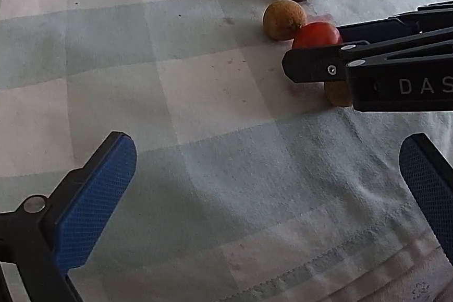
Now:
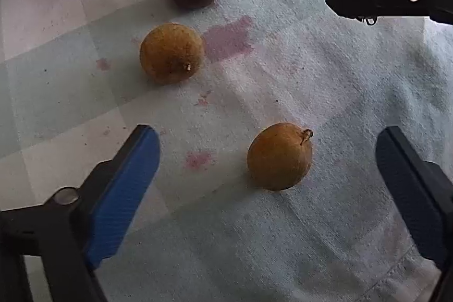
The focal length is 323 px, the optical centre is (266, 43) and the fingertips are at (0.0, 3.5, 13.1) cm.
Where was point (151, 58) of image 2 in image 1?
[277, 16]
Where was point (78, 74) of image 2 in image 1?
[209, 23]
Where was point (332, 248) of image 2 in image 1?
[385, 162]
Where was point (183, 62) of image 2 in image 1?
[297, 23]
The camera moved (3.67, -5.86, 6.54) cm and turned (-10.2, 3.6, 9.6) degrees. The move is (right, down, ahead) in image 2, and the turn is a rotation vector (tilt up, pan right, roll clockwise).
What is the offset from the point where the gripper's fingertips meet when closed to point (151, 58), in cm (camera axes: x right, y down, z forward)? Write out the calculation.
Match in image 1: (277, 16)
Lens distortion: small
With the camera's turn undone = (277, 16) rotated by (10.2, -3.6, -9.6) degrees = (247, -43)
Parallax in y = -43 - 58 = -101 px
Pixels from centre = -43 - 43 = -86 px
Depth = (focal length × move down - pixels from centre × move ahead) / parallax = (323 × (-5.86) - (-86) × 6.54) / (-101) = (-1892.78 - (-562.44)) / (-101) = -1330.34 / (-101) = 13.2 cm
Right of the camera ≈ -4.9 cm
Down from the camera ≈ 0.6 cm
From the fingertips = (right, down, depth) - fingertips = (-4.9, 0.6, 13.2) - (0.0, 3.5, 13.1) = (-4.9, -2.9, 0.1) cm
Is that point where the fingertips would close? no
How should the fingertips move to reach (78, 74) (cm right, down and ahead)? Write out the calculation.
Match in image 1: (209, 23)
Lens distortion: too large to triangulate
Depth ≈ 14.0 cm
Right of the camera ≈ -9.3 cm
Down from the camera ≈ 1.5 cm
From the fingertips = (right, down, depth) - fingertips = (-9.3, 1.5, 14.0) - (0.0, 3.5, 13.1) = (-9.3, -2.0, 0.9) cm
Is that point where the fingertips would close? no
